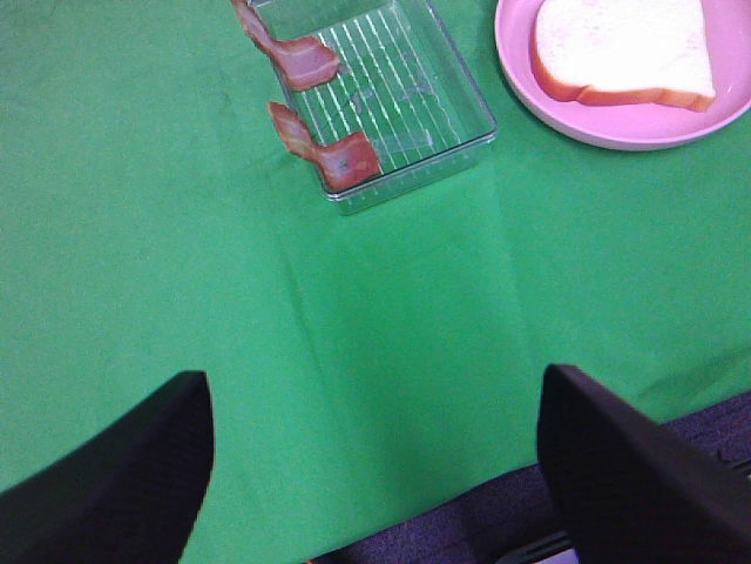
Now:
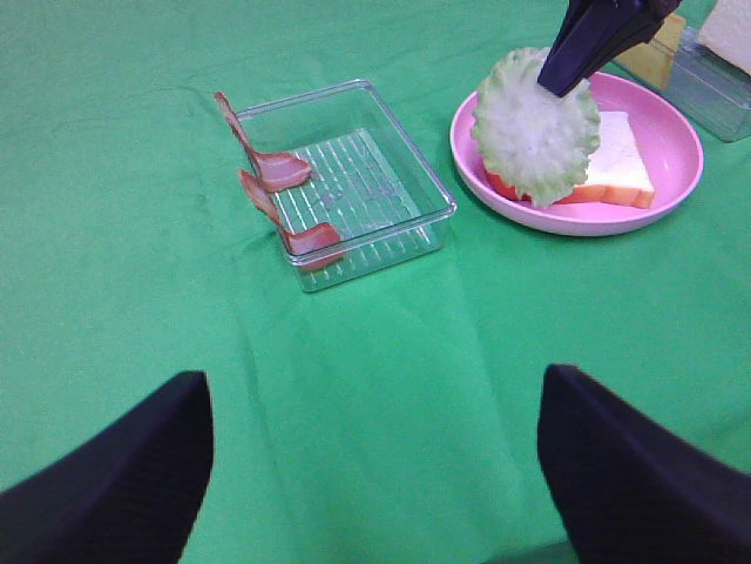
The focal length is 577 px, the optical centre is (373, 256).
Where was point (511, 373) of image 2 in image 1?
[542, 300]
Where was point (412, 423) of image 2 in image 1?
[447, 350]
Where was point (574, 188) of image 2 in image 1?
[628, 91]
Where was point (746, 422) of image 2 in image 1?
out of view
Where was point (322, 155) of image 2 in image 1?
[349, 39]
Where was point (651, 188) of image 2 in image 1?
[712, 93]
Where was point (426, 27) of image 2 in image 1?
out of view
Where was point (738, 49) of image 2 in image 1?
out of view
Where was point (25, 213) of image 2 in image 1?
[48, 116]
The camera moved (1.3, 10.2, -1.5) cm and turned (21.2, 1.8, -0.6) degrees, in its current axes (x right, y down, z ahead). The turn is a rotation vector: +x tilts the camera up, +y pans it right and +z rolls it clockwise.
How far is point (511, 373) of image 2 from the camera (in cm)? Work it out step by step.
In image 1: (542, 300)
Lens distortion: small
Without the rotation = (542, 300) rotated by (-21.2, -1.8, 0.6) degrees = (537, 532)
Shift in y = 532 − 373 = 159 px
Pixels from centre = 532 − 256 = 276 px
Depth = (focal length × move down − pixels from centre × move ahead) ÷ shift = (577 × 10.2 − 276 × (-1.5)) ÷ 159 = (5885.4 − (-414)) ÷ 159 = 6299.4 ÷ 159 = 39.6 cm
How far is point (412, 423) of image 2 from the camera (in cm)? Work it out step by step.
In image 1: (447, 350)
Lens distortion: small
Without the rotation = (447, 350) rotated by (-21.2, -1.8, 0.6) degrees = (435, 595)
Shift in y = 595 − 423 = 172 px
Pixels from centre = 595 − 256 = 339 px
Depth = (focal length × move down − pixels from centre × move ahead) ÷ shift = (577 × 10.2 − 339 × (-1.5)) ÷ 172 = (5885.4 − (-508.5)) ÷ 172 = 6393.9 ÷ 172 = 37.2 cm
